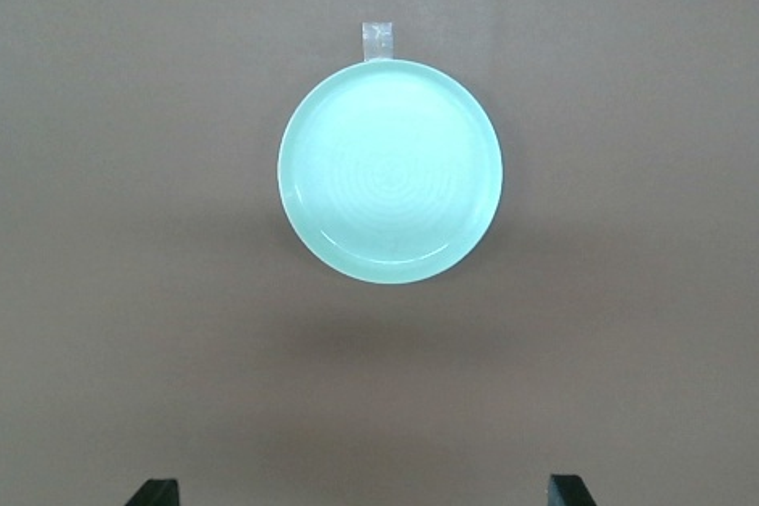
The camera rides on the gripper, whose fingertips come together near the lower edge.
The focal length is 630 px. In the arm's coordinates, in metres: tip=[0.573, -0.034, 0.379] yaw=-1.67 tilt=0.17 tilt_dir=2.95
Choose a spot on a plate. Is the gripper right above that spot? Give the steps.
Plate: pixel (389, 171)
Spot straight below the gripper: (397, 213)
Gap right in the picture: about -0.007 m
Gap up in the picture: about 0.037 m
Picture right, in the arm's axes = (cos(yaw), sin(yaw)) = (cos(-1.67), sin(-1.67)) = (-0.099, -0.995)
Picture up, in the arm's axes = (-sin(yaw), cos(yaw)) = (0.995, -0.099)
Move = gap right * picture right + gap up * picture up = -0.007 * (-0.099, -0.995) + 0.037 * (0.995, -0.099) = (0.038, 0.003) m
Goal = tip + move = (0.573, -0.034) + (0.038, 0.003) = (0.611, -0.031) m
Length of the move = sqrt(0.038^2 + 0.003^2) = 0.038 m
Lined up (within 0.02 m)? 0.038 >= 0.02, so no
